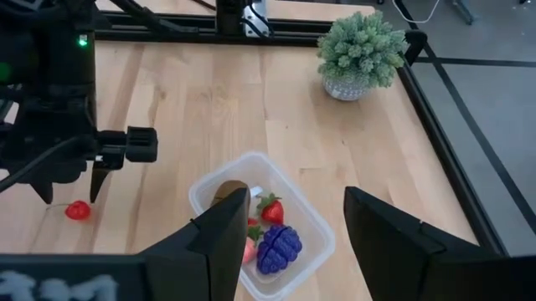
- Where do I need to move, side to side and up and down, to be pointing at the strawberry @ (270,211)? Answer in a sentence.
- For the TCP to aim directly at the strawberry @ (270,211), the required in-plane correction is 0.8 cm to the left and 14.6 cm down.
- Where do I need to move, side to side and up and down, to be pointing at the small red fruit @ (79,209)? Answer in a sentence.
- For the TCP to aim directly at the small red fruit @ (79,209), the required in-plane correction is 25.8 cm to the left and 13.7 cm down.
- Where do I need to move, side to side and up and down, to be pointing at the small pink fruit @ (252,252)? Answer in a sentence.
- For the TCP to aim directly at the small pink fruit @ (252,252), the required in-plane correction is 3.2 cm to the left and 18.0 cm down.
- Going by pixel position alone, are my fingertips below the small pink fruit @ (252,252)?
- No.
